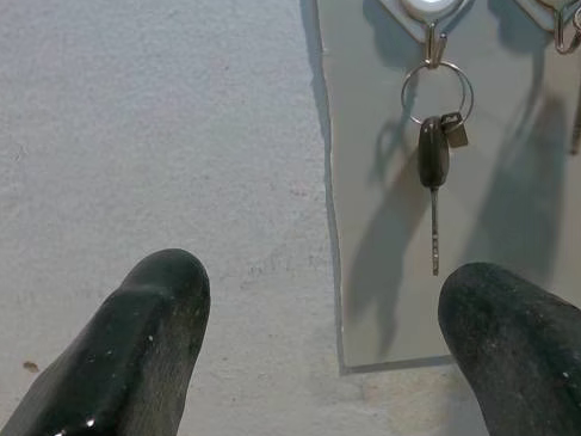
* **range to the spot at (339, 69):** 10in
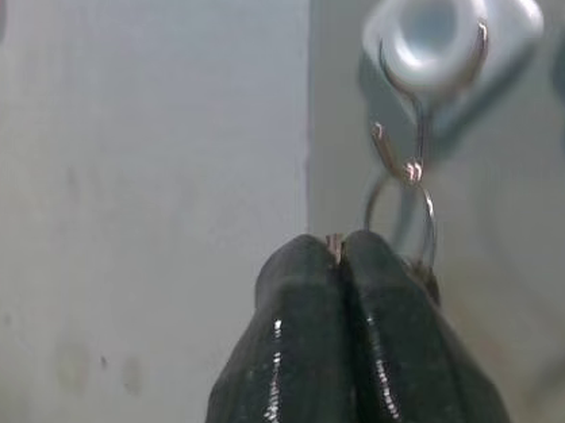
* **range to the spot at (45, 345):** 18in
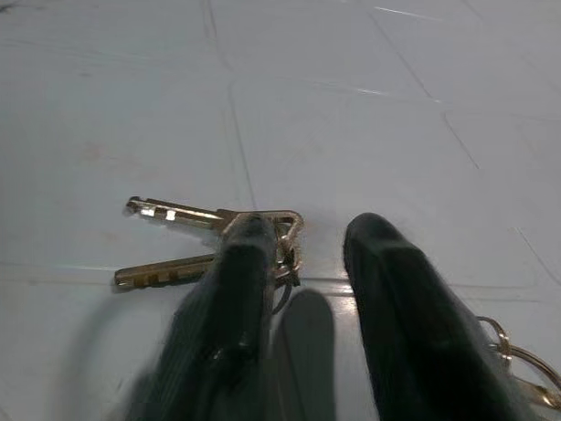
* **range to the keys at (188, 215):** 5in
